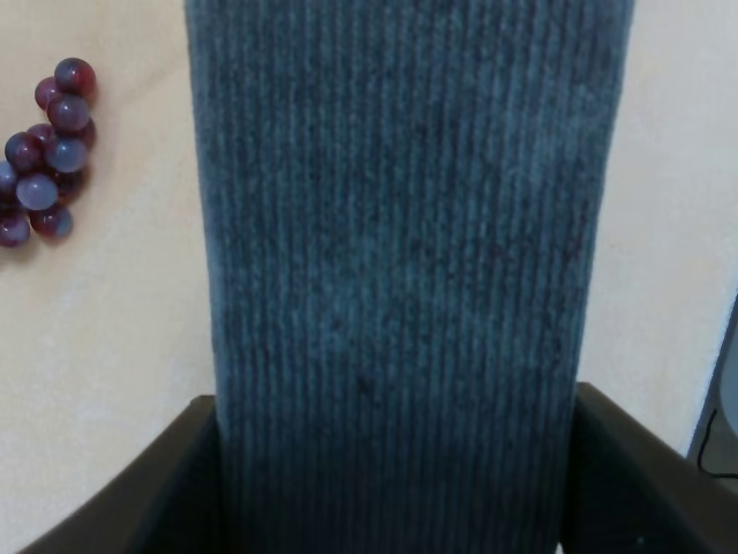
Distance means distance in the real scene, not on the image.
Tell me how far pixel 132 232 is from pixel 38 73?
95mm

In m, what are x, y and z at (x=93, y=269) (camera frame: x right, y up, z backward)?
(-0.151, 0.005, -0.386)

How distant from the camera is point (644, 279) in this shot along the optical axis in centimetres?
33.4

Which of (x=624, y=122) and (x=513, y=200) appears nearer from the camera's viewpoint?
(x=513, y=200)

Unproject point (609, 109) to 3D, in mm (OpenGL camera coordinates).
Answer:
(30, 21, -90)

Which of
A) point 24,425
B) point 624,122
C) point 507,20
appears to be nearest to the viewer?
point 507,20

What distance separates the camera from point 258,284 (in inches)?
3.89

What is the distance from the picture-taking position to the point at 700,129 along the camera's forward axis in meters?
0.318

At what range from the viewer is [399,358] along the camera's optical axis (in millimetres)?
101

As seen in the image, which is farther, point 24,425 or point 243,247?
point 24,425

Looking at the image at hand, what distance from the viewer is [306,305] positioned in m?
0.100

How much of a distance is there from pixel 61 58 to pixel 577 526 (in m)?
0.358

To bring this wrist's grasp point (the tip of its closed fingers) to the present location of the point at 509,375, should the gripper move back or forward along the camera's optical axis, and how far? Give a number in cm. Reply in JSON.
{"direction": "back", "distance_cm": 1.9}

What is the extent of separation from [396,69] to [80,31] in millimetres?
329

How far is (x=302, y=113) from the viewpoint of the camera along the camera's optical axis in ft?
0.299

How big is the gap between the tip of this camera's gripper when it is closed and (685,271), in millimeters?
255

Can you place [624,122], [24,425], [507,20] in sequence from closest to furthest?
[507,20]
[624,122]
[24,425]

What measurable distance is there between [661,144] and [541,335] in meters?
0.257

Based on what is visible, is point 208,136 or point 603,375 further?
point 603,375

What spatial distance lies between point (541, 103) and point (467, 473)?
0.055 metres

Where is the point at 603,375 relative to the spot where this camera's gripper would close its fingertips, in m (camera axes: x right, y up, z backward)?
(0.109, -0.020, -0.225)

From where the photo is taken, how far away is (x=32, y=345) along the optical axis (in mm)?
401

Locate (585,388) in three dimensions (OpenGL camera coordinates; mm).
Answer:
(34, -18, -113)

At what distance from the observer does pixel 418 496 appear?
10.8cm

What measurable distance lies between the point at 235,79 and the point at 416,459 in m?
0.060

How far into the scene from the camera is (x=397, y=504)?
0.358ft

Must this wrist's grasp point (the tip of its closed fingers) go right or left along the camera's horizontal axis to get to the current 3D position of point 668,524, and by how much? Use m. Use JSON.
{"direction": "right", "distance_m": 0.029}
